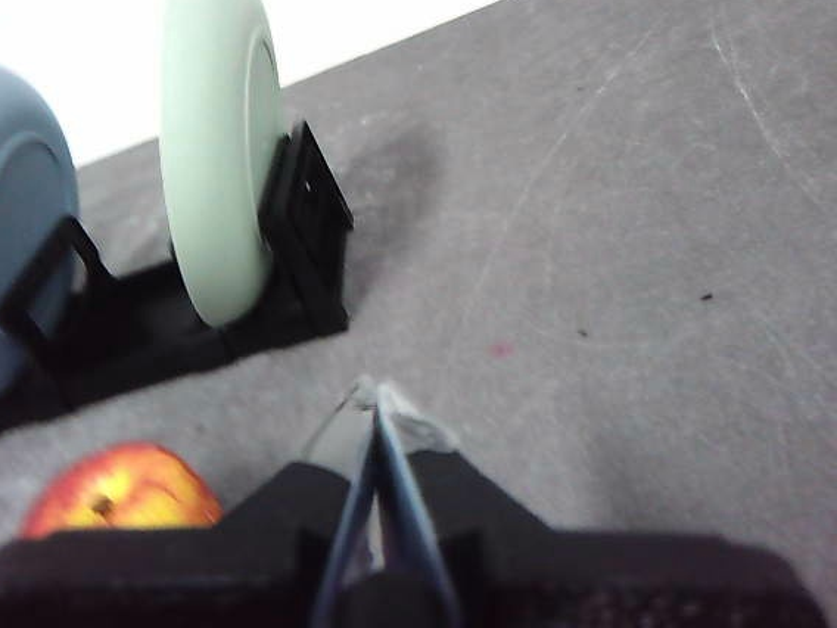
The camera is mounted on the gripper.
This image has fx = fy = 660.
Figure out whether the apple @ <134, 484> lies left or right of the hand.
Left
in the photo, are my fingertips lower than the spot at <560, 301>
Yes
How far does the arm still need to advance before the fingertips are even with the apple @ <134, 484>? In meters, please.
0.080 m
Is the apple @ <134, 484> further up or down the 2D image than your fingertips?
Down
